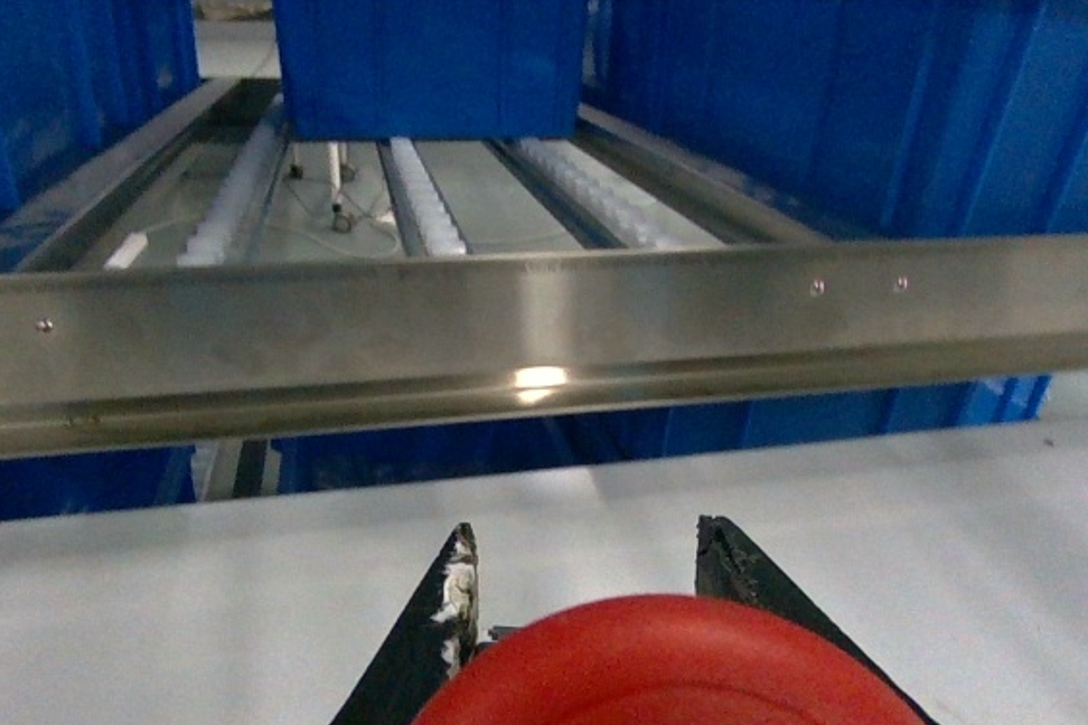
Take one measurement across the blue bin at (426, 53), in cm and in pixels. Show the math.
Actual span: about 31.9 cm
Endpoints: (280, 53), (581, 53)
Apparent span = 581 - 280 = 301 px
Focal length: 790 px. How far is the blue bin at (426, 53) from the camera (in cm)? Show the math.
Depth = focal length * actual span / apparent span = 790 * 31.9 / 301 = 83.7 cm
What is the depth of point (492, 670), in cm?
6.8
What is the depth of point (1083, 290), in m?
0.506
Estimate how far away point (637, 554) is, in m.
0.481
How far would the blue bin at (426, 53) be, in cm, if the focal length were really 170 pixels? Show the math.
Depth = focal length * actual span / apparent span = 170 * 31.9 / 301 = 18.0 cm
